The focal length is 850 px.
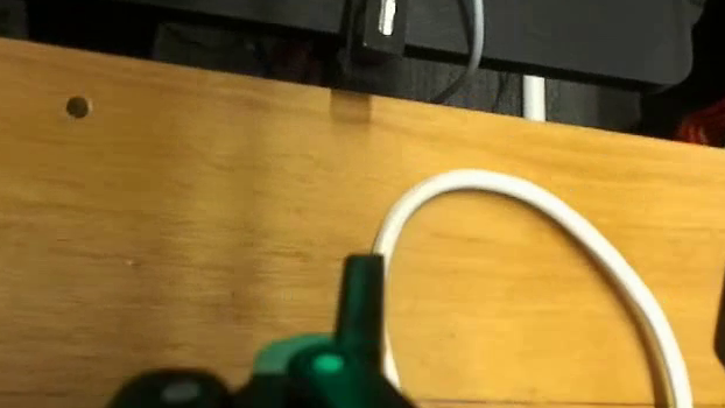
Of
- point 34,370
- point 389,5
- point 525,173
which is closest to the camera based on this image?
point 34,370

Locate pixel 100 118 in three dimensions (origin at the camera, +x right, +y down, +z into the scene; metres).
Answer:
(-0.109, -0.035, 0.371)

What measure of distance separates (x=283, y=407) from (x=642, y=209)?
14.51 inches

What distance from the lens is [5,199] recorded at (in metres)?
0.35

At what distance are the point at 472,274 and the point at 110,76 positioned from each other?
18.5 cm

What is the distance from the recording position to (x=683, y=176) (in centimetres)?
46.1

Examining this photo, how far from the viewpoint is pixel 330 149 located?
1.310 feet

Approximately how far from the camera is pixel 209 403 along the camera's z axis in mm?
110

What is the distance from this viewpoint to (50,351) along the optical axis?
1.129 ft

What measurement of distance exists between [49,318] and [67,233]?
0.115 ft

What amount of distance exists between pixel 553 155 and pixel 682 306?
0.11 m

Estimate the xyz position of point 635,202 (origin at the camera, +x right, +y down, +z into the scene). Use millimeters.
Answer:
(146, -1, 448)

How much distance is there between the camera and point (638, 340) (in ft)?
1.40

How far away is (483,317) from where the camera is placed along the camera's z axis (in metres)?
0.41

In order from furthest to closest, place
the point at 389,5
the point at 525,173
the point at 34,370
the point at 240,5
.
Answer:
1. the point at 525,173
2. the point at 240,5
3. the point at 389,5
4. the point at 34,370

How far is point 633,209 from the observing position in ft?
1.46

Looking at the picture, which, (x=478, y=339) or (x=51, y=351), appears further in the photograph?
(x=478, y=339)

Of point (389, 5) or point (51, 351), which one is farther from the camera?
point (389, 5)

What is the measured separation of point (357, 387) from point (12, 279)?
27.0cm

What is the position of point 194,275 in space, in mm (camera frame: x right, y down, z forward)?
(-71, 31, 368)

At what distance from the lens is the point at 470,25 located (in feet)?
1.42

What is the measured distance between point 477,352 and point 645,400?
0.10 meters

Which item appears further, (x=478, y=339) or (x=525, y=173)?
(x=525, y=173)
